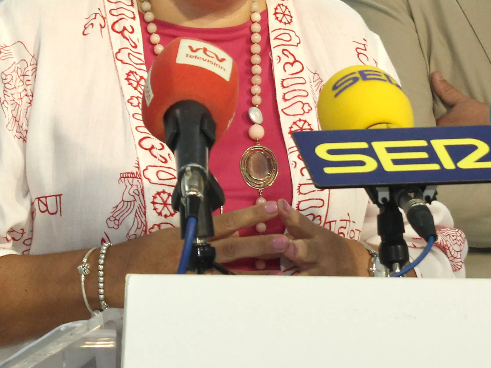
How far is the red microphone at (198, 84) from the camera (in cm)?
225.1
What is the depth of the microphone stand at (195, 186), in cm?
219.3
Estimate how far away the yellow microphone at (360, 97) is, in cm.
230.0
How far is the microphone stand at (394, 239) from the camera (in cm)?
223.5
